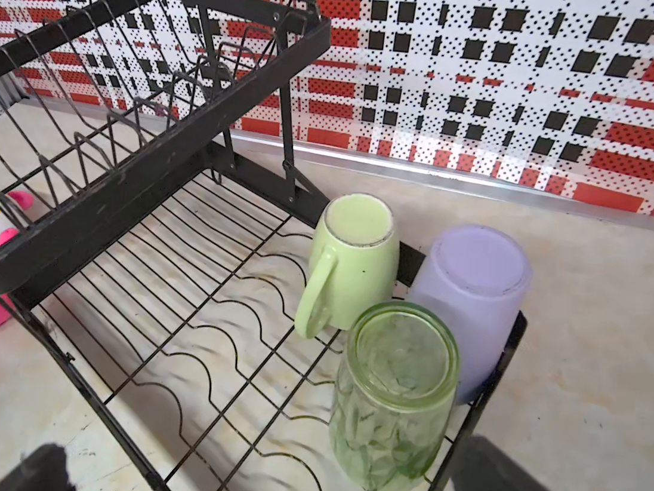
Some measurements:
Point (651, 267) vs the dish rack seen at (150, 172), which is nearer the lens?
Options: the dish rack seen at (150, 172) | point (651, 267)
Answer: the dish rack seen at (150, 172)
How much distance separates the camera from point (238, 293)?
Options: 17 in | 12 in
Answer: 17 in
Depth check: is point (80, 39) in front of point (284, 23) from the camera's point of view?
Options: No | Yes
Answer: No
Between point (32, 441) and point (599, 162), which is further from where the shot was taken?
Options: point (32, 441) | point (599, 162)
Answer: point (599, 162)
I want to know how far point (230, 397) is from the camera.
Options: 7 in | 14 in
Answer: 14 in
